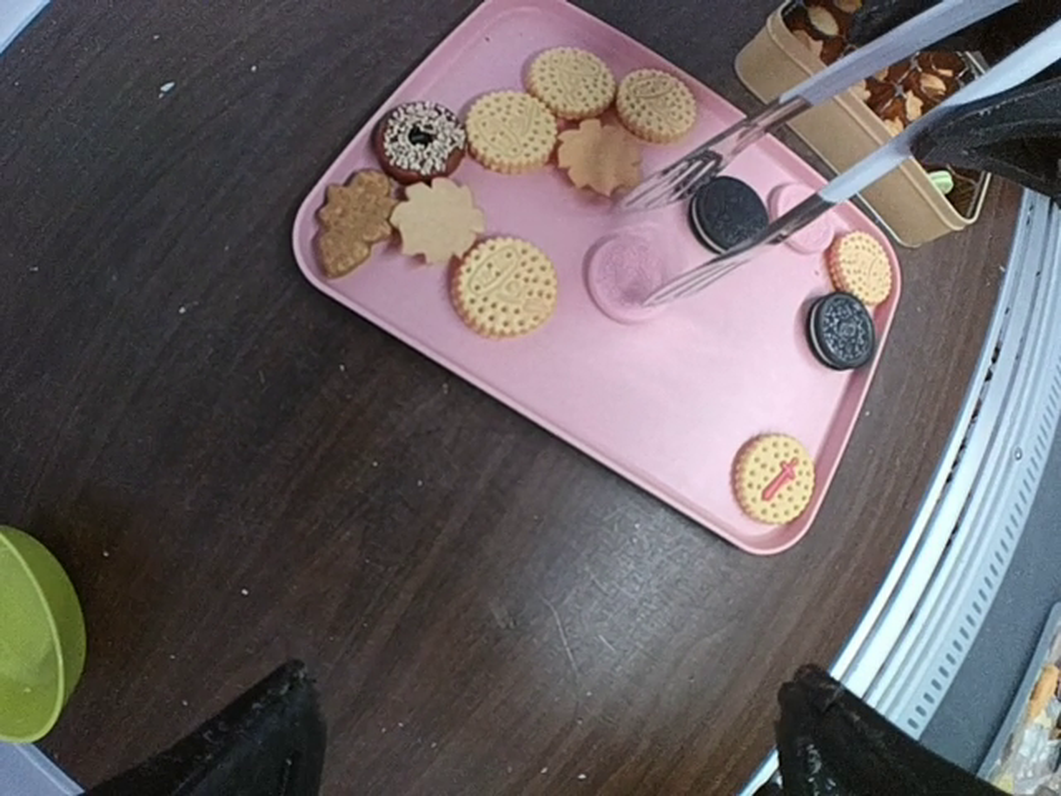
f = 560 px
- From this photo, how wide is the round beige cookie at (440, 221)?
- 0.038 m
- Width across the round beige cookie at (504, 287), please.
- 0.048 m
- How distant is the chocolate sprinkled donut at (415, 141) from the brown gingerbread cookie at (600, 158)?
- 0.093 m
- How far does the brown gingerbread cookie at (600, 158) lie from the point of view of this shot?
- 0.263 m
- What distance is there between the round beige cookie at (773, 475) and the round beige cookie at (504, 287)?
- 0.168 m
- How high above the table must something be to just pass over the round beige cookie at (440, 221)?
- 0.016 m
